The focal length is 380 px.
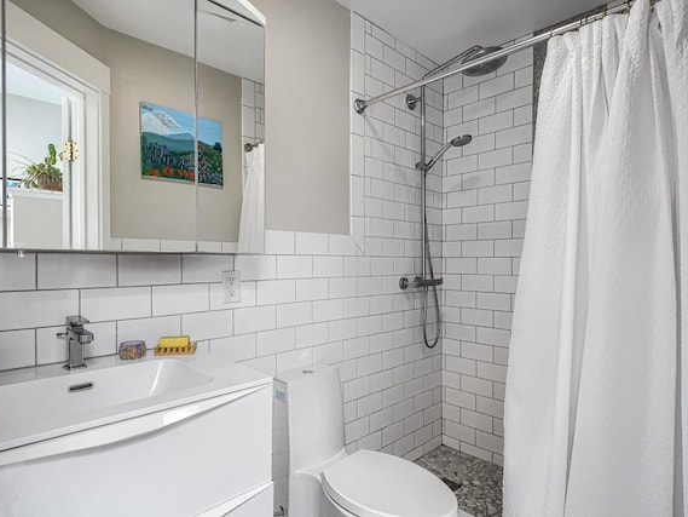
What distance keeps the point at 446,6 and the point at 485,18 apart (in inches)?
10.7

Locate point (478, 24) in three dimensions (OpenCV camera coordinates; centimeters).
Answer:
(76, -133, 221)

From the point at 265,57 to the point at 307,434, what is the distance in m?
1.58

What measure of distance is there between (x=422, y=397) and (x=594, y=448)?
1.31m

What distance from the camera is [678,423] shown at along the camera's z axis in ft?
3.81

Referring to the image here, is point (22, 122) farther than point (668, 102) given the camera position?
No

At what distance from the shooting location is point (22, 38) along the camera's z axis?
37.1 inches

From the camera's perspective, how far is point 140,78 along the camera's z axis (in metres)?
1.17

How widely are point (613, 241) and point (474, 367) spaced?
1.47 m

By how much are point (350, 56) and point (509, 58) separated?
105 centimetres

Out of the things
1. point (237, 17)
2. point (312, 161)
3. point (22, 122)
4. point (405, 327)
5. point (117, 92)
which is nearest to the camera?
point (22, 122)

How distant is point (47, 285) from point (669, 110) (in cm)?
189

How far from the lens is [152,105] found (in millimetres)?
1198

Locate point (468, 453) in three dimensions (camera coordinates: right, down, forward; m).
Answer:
(0.80, 1.25, 2.50)

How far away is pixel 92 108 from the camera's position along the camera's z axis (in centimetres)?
107

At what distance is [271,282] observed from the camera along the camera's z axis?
166 cm

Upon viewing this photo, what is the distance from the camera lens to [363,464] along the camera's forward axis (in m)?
1.51

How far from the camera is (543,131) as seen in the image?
1.37 m

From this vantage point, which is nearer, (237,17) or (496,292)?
(237,17)

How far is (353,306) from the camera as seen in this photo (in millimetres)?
2024

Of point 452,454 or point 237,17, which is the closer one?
point 237,17

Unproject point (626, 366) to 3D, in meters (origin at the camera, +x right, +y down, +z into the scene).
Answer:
(0.87, 0.33, 1.21)

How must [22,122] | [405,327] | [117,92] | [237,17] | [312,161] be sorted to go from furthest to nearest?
[405,327] → [312,161] → [237,17] → [117,92] → [22,122]
